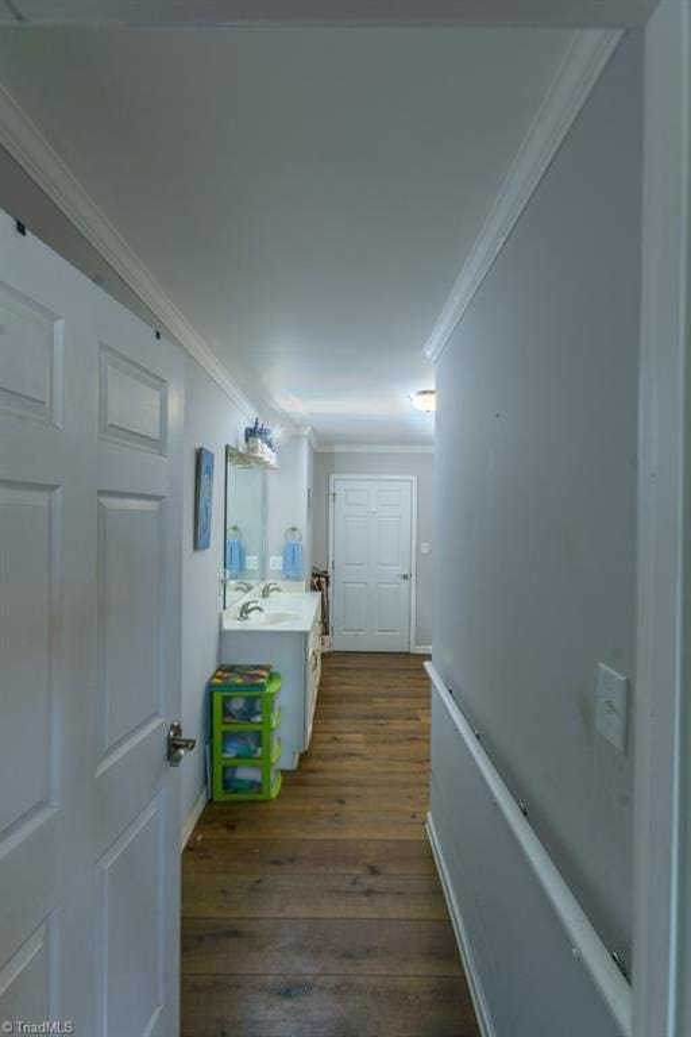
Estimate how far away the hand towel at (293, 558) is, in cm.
443.0
